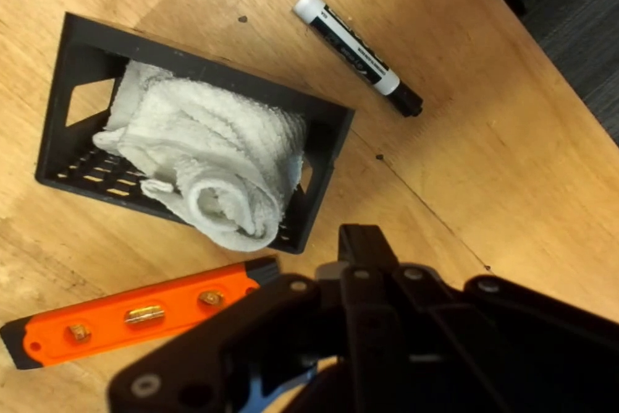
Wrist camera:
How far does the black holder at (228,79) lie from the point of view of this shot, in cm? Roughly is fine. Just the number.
20

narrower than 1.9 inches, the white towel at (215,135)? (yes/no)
No

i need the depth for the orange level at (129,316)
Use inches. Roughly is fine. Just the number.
14

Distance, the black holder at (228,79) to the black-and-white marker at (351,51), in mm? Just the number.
144

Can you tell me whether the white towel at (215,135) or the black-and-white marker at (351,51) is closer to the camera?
white towel

